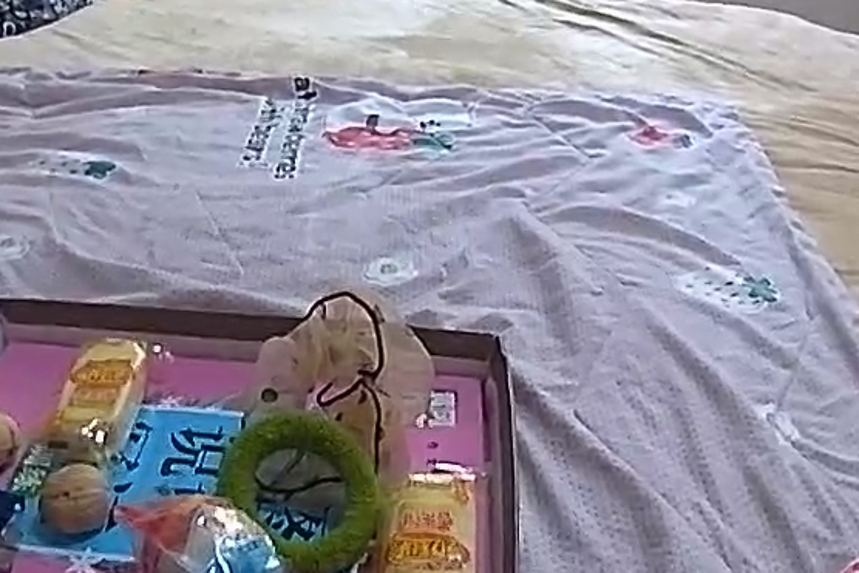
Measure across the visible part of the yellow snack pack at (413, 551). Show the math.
True size: about 4.0 cm
Edge pixels: (378, 553), (474, 550)
Size in pixels = sqrt((474 - 378)^2 + (553 - 550)^2) = 96 px
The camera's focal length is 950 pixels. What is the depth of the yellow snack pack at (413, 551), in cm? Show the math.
Depth = focal length * true size / size in pixels = 950 * 4.0 / 96 = 39.6 cm
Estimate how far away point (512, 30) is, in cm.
126.6
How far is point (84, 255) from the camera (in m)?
0.632
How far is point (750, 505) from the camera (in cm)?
44.5
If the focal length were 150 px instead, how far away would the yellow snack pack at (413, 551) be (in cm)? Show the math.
Depth = focal length * true size / size in pixels = 150 * 4.0 / 96 = 6.2 cm
